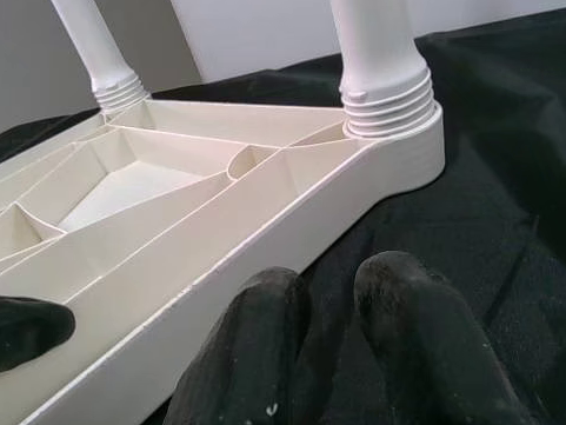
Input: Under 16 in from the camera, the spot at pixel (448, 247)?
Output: yes
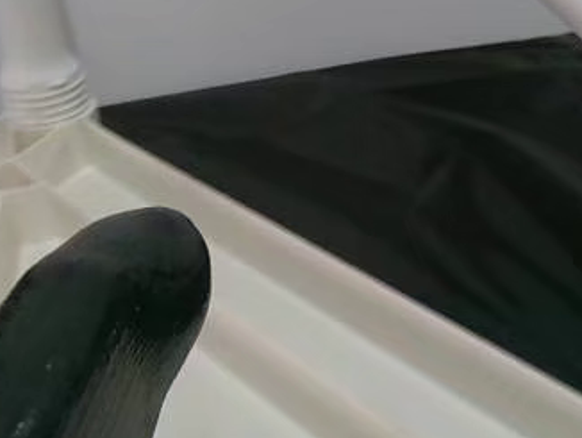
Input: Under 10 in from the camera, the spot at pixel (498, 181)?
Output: no
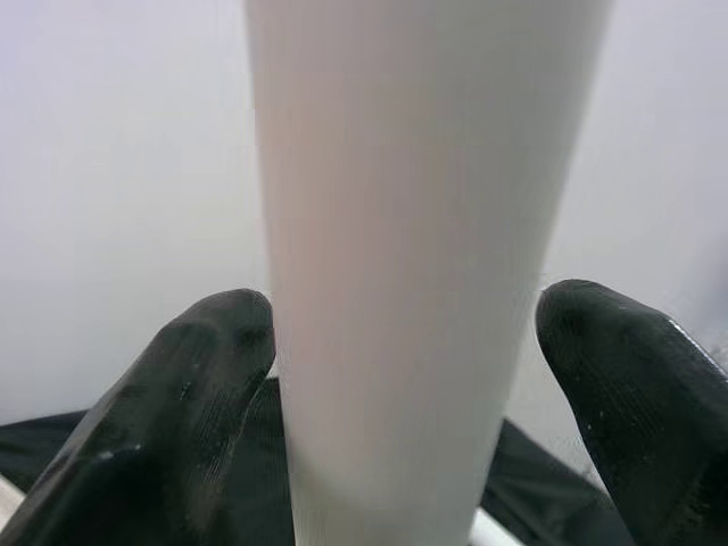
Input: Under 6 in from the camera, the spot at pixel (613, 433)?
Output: yes
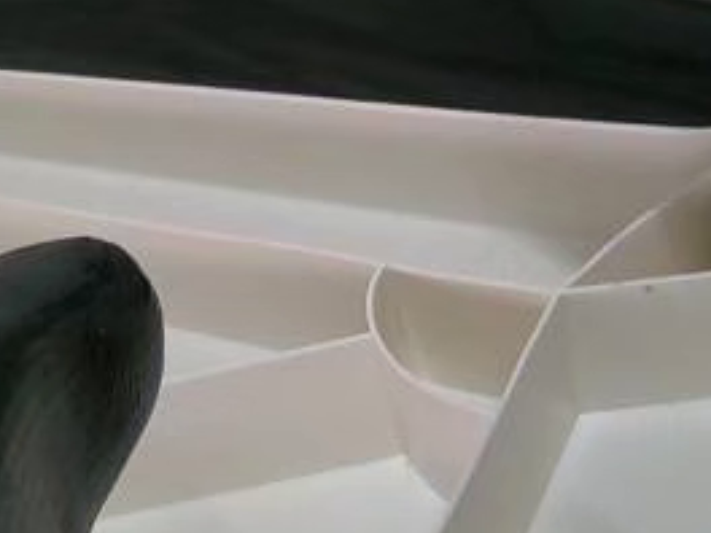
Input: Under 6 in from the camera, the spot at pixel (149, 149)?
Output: no
